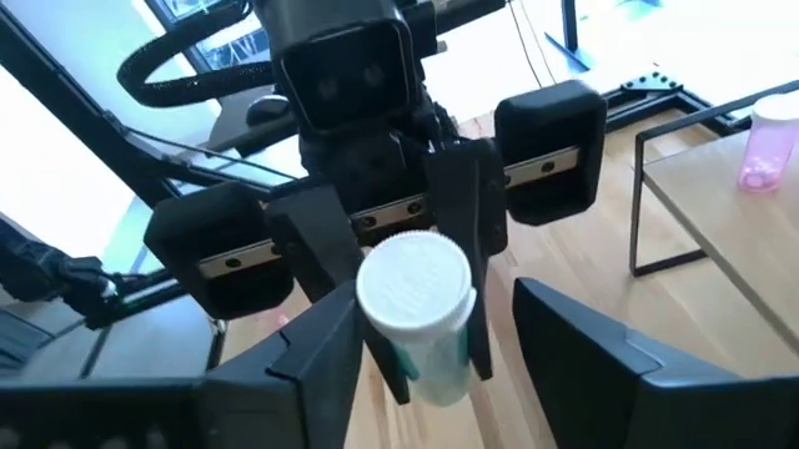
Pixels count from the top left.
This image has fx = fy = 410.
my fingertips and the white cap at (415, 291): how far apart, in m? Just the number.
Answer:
0.022
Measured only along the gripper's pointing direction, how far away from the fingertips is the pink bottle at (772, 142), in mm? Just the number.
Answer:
159
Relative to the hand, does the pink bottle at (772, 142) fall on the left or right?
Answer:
right
